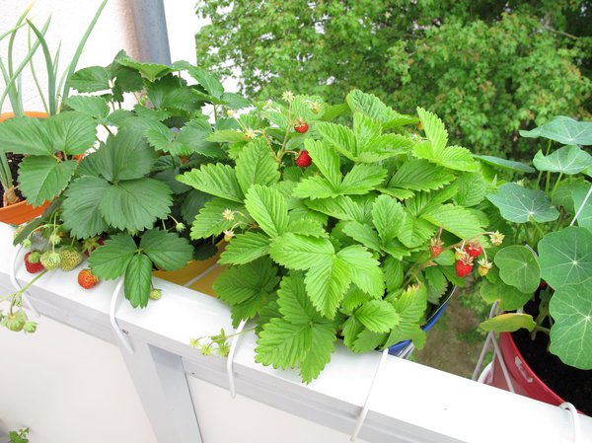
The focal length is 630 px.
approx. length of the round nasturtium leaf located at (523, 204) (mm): 97
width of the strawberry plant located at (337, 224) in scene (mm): 382
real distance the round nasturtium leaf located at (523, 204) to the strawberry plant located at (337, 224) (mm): 248
